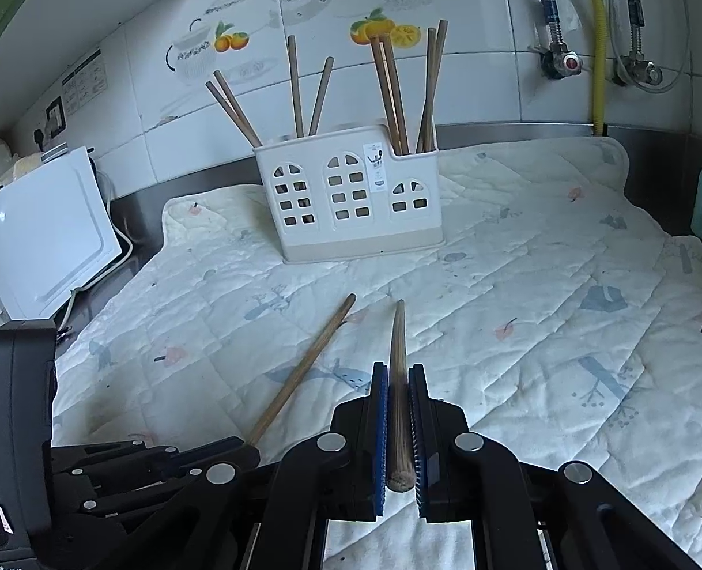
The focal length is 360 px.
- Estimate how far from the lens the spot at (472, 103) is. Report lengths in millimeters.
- 443 mm.
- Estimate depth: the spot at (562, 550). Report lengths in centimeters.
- 4.5 cm.
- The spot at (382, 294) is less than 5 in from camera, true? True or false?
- False.
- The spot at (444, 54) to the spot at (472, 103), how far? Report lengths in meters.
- 0.084 m.
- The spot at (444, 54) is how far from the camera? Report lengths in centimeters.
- 41.4 cm.
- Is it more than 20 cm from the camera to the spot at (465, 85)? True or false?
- True.
